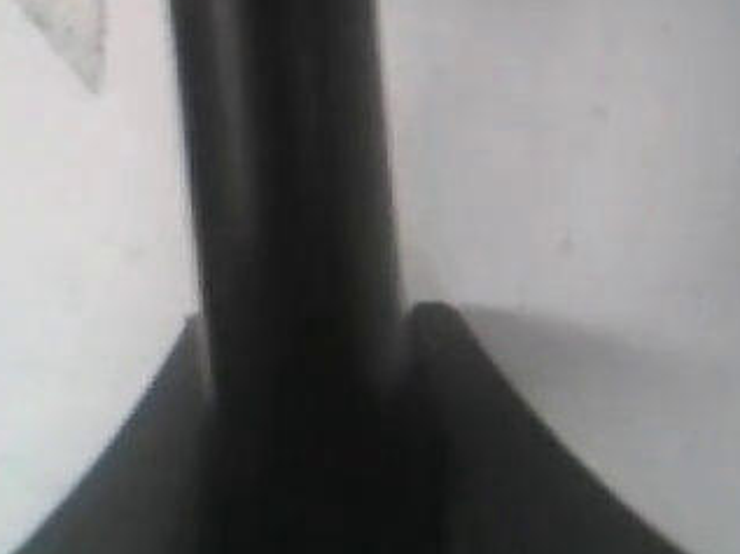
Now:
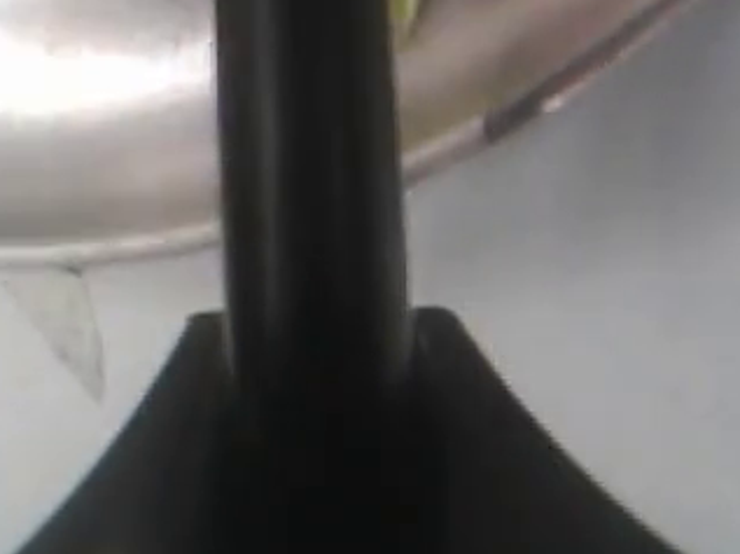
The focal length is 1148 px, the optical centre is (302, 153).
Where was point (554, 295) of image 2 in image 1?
out of view
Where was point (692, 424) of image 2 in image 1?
out of view
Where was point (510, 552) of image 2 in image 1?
on the gripper
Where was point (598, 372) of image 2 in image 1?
out of view
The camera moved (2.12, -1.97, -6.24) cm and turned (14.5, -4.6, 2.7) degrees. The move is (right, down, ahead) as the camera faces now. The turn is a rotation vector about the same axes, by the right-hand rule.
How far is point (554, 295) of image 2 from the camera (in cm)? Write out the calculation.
Match in image 1: out of view, so can't triangulate
Depth ≈ 17.3 cm
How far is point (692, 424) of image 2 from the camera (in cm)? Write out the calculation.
Match in image 1: out of view, so can't triangulate
Depth ≈ 17.4 cm
